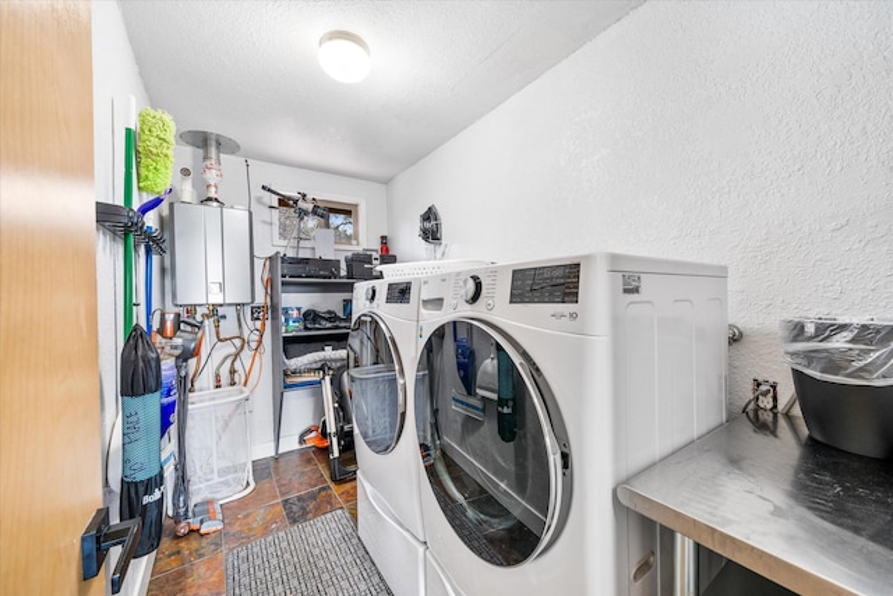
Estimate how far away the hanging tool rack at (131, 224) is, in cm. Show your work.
Edge pixels: (95, 210), (166, 241)
Physical size ~ 24.7 cm
Size in pixels = sqrt((166 - 95)**2 + (241 - 210)**2) = 77 px
Focal length ~ 350 px
Distance = focal length * physical size / size in pixels = 350 * 24.7 / 77 = 112.3 cm
